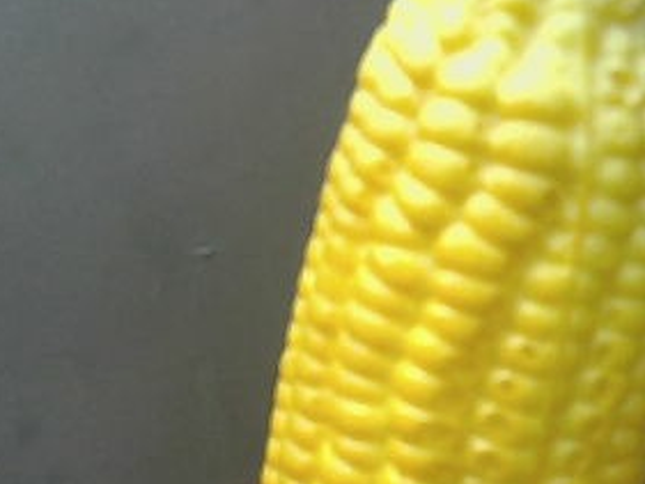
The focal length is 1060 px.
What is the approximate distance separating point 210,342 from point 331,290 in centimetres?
4.8

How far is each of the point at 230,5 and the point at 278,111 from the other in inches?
0.62

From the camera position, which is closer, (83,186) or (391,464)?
(391,464)

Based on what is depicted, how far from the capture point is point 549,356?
110mm

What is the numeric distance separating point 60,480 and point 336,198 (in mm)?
81

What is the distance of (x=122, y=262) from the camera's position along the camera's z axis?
0.160m

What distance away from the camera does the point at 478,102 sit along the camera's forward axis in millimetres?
108

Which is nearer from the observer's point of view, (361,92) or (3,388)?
(361,92)

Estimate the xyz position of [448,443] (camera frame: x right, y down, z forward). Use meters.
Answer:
(0.013, 0.022, 0.112)

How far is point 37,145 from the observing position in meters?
0.157

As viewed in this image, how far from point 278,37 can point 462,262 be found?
5.3 centimetres

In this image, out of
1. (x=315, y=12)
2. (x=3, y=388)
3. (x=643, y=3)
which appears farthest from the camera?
(x=3, y=388)

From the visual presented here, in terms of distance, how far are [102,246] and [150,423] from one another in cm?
2.9

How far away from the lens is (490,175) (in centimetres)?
10.7

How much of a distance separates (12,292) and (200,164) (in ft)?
0.122

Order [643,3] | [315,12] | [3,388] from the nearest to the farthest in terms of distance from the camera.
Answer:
[643,3], [315,12], [3,388]

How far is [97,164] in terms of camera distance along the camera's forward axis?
0.514ft

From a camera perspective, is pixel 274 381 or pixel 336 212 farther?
pixel 274 381

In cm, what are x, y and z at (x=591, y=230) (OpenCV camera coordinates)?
(2.8, -0.1, 10.8)

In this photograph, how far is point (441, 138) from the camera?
0.358ft

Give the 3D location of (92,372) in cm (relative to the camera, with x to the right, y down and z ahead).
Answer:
(-3.6, 2.0, 16.7)

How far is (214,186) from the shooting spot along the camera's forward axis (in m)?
0.155

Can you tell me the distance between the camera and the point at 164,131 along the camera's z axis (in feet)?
0.504
